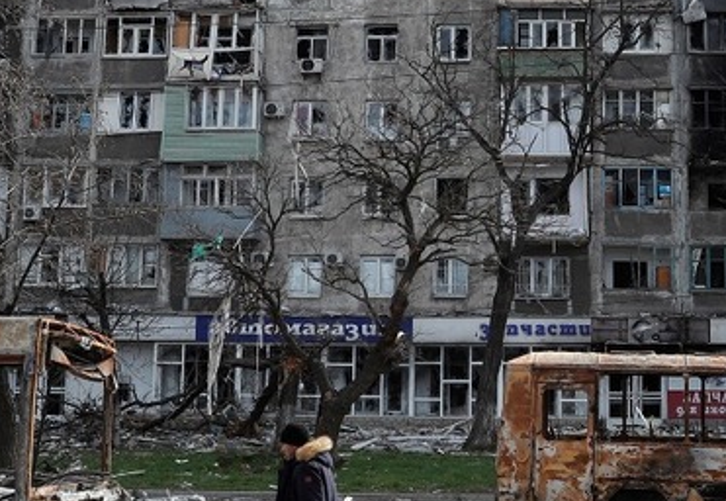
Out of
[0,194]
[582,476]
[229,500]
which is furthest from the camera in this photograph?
[0,194]

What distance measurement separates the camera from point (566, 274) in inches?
1719

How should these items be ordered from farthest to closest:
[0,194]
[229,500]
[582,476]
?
[0,194], [229,500], [582,476]

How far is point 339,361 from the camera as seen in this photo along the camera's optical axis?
44.7m

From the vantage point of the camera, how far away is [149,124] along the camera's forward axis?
45.4m

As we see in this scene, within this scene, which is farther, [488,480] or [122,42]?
[122,42]

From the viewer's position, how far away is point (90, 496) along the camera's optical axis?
14443 mm

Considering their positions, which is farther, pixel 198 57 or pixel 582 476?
pixel 198 57

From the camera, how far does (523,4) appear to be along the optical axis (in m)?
44.7

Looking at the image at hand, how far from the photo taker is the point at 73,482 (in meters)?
14.5

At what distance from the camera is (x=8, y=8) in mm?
33220

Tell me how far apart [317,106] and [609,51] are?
413 inches

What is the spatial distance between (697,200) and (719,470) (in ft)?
90.8

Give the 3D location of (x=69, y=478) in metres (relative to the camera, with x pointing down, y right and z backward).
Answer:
(2.53, -3.26, -14.55)

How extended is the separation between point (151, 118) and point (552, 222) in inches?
568

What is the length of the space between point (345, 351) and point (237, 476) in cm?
1804

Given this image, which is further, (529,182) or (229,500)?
(529,182)

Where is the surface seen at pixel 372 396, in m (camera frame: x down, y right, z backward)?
(5.03, 0.34, -44.88)

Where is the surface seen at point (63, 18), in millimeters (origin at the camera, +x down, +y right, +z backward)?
(-8294, -10697, -46296)

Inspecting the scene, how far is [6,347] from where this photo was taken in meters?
13.4

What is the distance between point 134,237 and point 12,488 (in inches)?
1228

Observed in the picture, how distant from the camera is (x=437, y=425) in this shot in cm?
4292

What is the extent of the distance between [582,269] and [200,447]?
50.5 ft
